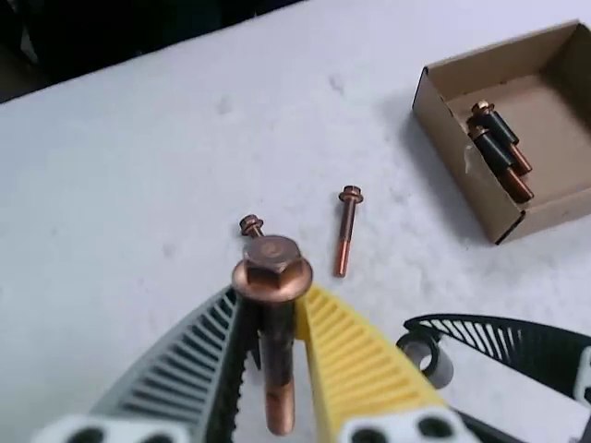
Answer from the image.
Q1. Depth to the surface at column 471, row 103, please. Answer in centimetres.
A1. About 38.6 cm

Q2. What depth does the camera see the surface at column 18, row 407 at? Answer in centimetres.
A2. About 28.6 cm

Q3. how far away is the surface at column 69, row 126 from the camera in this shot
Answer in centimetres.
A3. About 39.3 cm

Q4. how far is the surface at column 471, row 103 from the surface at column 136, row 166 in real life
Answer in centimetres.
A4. About 30.9 cm

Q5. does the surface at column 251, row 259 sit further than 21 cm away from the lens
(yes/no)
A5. No

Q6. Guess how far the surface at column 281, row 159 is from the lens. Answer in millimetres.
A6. About 368 mm

